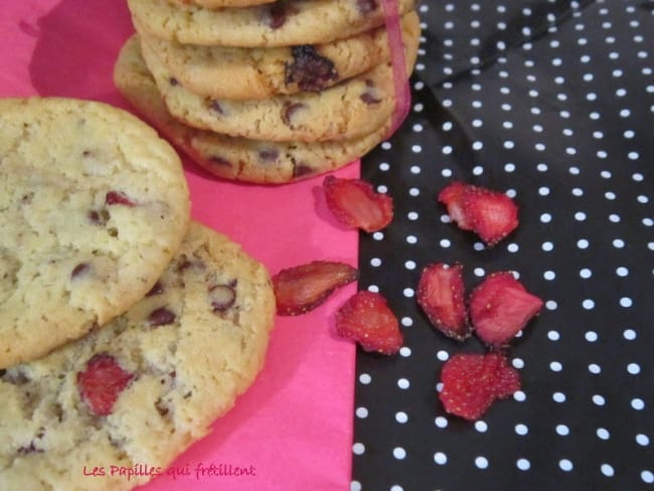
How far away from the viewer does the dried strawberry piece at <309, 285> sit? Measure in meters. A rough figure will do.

0.31

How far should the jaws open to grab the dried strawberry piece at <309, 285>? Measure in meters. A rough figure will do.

0.01

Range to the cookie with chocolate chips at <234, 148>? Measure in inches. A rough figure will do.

13

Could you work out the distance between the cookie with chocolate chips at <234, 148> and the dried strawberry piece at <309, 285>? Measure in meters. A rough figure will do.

0.05

